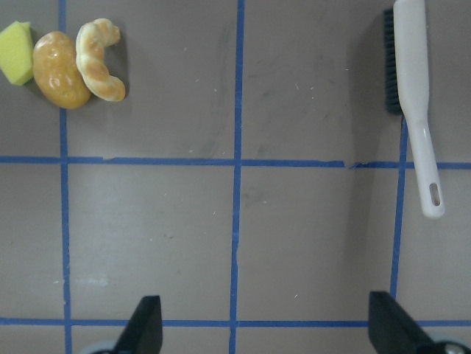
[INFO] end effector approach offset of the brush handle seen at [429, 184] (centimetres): 25.6
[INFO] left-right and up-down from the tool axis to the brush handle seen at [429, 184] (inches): 8.5 to the right, 0.9 up
